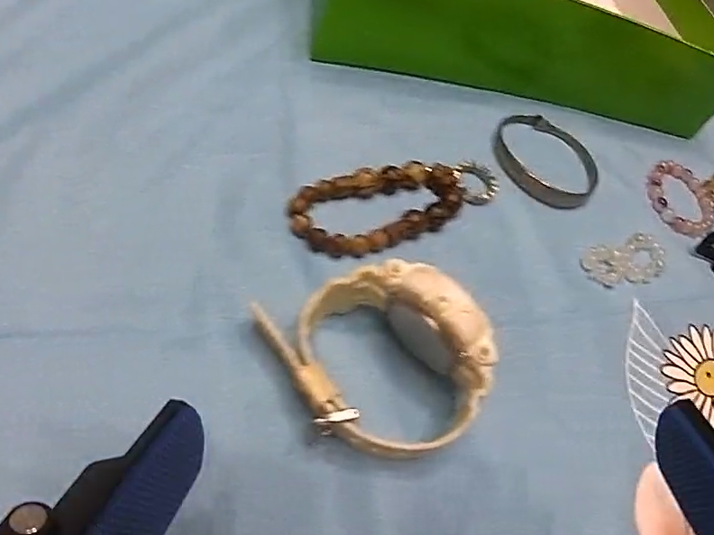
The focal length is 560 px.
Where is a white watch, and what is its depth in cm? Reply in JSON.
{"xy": [434, 318], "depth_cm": 16.8}
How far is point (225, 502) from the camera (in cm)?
14.7
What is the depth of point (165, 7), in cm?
25.2
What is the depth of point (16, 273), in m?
0.156
